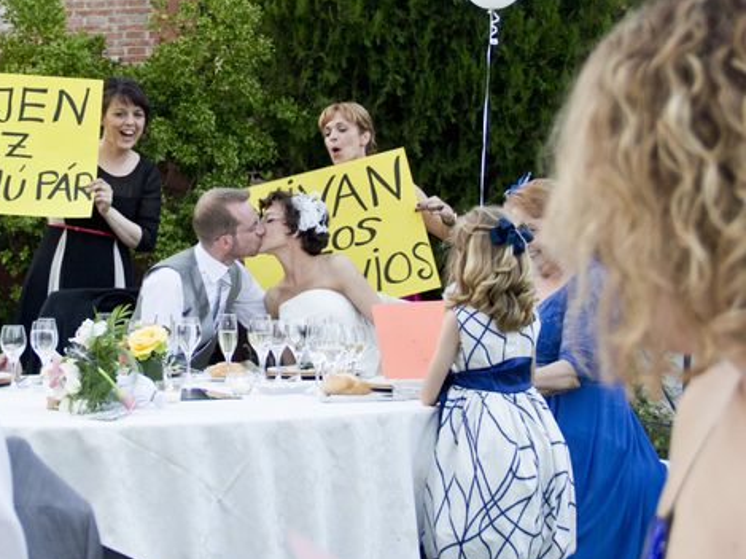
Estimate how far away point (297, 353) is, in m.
4.301
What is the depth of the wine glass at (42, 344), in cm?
409.6
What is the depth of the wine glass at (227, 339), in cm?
432.8
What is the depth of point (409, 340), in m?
4.215
